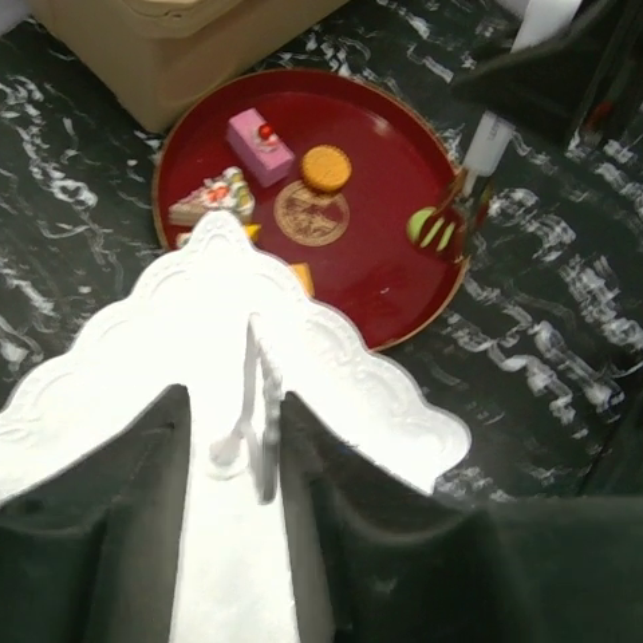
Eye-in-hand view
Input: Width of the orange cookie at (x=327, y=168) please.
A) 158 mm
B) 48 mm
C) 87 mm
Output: B
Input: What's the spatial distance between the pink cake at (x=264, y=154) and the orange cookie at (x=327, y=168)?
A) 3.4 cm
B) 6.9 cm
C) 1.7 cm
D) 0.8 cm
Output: B
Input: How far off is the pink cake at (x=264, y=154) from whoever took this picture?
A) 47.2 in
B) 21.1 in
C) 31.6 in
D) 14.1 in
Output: B
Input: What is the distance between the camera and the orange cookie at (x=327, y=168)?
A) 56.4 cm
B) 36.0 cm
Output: A
